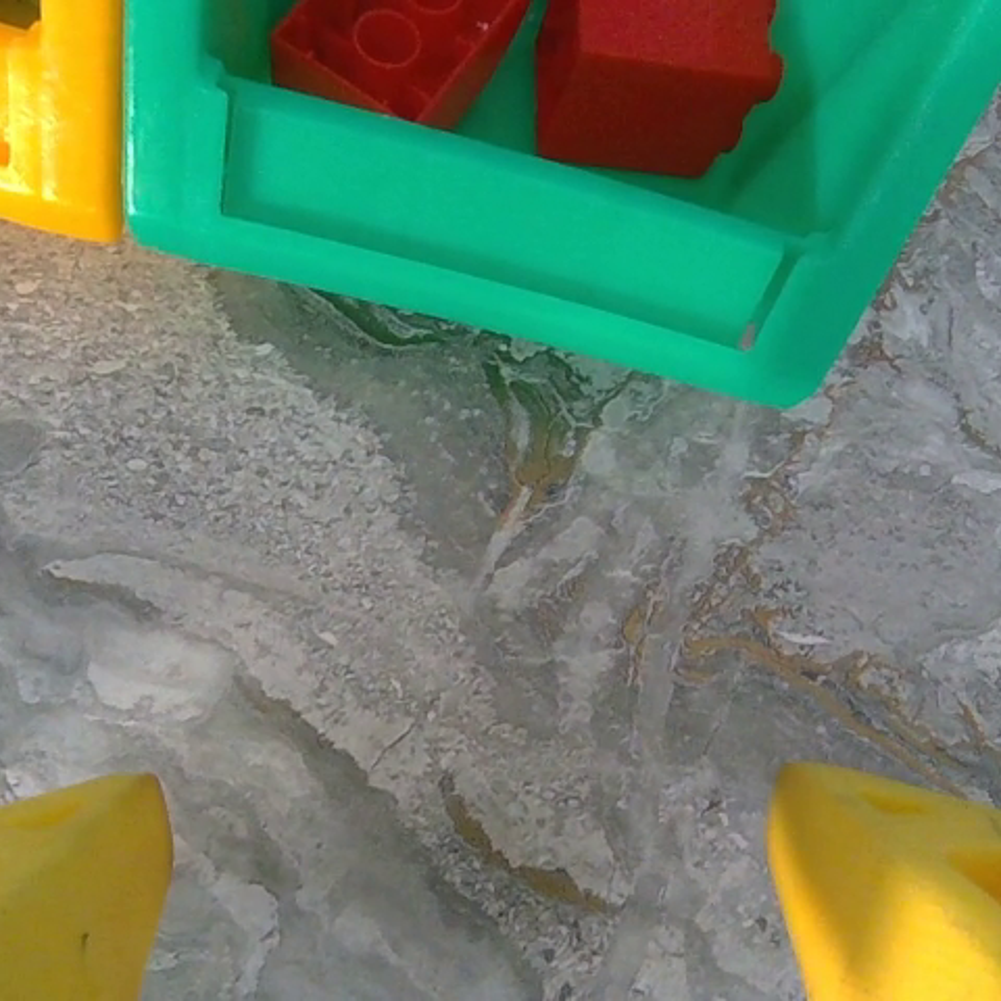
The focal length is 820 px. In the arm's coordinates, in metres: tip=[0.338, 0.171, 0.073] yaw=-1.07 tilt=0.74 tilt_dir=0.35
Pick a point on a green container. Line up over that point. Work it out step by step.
Green container: at (480, 199)
Going straight down, the gripper lands at: (427, 784)
Gap right in the image ≈ 0.005 m
Gap up in the image ≈ 0.090 m
Image right, in the arm's axes = (cos(yaw), sin(yaw)) = (cos(-1.07), sin(-1.07)) = (0.480, -0.877)
Image up, in the arm's axes = (-sin(yaw), cos(yaw)) = (0.877, 0.480)
Move = gap right · image right + gap up · image up = 0.005 · (0.480, -0.877) + 0.090 · (0.877, 0.480) = (0.081, 0.039) m
Target = tip + move = (0.338, 0.171) + (0.081, 0.039) = (0.419, 0.210) m
Distance to move = √(0.081² + 0.039²) = 0.090 m
Lined up before moving (within 0.02 m)? 0.090 ≥ 0.02, so no
